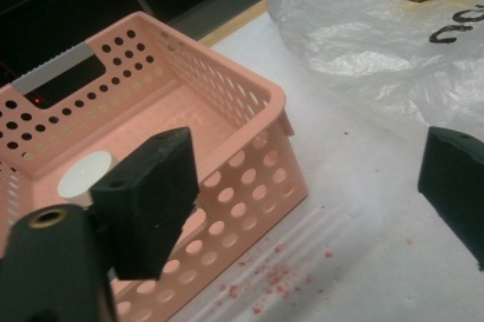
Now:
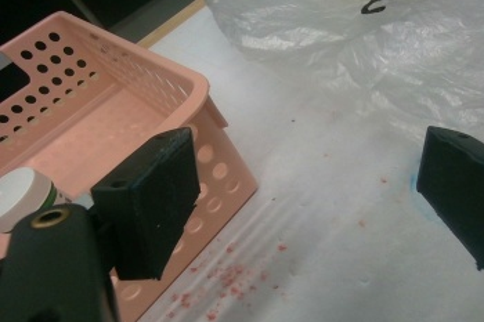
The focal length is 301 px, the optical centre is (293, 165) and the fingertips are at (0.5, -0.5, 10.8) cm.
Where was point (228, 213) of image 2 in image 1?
[279, 215]
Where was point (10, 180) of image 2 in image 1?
[90, 161]
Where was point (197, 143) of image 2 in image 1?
[264, 148]
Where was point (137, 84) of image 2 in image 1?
[200, 83]
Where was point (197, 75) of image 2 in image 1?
[273, 86]
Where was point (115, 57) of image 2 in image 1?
[180, 54]
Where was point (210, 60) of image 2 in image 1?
[267, 66]
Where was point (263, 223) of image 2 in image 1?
[311, 228]
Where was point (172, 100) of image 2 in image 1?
[238, 103]
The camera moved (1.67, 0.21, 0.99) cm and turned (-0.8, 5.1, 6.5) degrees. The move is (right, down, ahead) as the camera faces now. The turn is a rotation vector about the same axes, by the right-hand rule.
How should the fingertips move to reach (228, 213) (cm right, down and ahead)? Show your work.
Match in image 1: (279, 215)
Lens distortion: small
Without the rotation = (279, 215) rotated by (0.8, -5.1, -6.5) degrees = (258, 214)
Disparity in x = 258 − 228 = 30 px
Pixels from centre = 258 − 293 = -35 px
Depth = (focal length × move right − pixels from centre × move ahead) ÷ disparity = (301 × 1.67 − (-35) × 0.99) ÷ 30 = (502.67 − (-34.65)) ÷ 30 = 537.32 ÷ 30 = 17.9 cm
Right of the camera = (x − centre x) × depth ÷ focal length = (228 − 293) × 17.9 ÷ 301 = -3.9 cm
Down from the camera = (y − centre y) × depth ÷ focal length = (213 − 165) × 17.9 ÷ 301 = 2.9 cm
Offset = (right, down, depth) − fingertips = (-3.9, 2.9, 17.9) − (0.5, -0.5, 10.8) = (-4.4, 3.4, 7.1) cm
Between the fingers? no
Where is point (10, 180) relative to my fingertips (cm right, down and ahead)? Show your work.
Match in image 1: (90, 161)
Lens distortion: small
Without the rotation = (90, 161) rotated by (0.8, -5.1, -6.5) degrees = (49, 183)
Disparity in x = 49 − 10 = 39 px
Pixels from centre = 49 − 293 = -244 px
Depth = (focal length × move right − pixels from centre × move ahead) ÷ disparity = (301 × 1.67 − (-244) × 0.99) ÷ 39 = (502.67 − (-241.56)) ÷ 39 = 744.23 ÷ 39 = 19.1 cm
Right of the camera ≈ -18.2 cm
Down from the camera ≈ 1.0 cm
Offset = (right, down, depth) − fingertips = (-18.2, 1.0, 19.1) − (0.5, -0.5, 10.8) = (-18.7, 1.5, 8.3) cm
Between the fingers? no
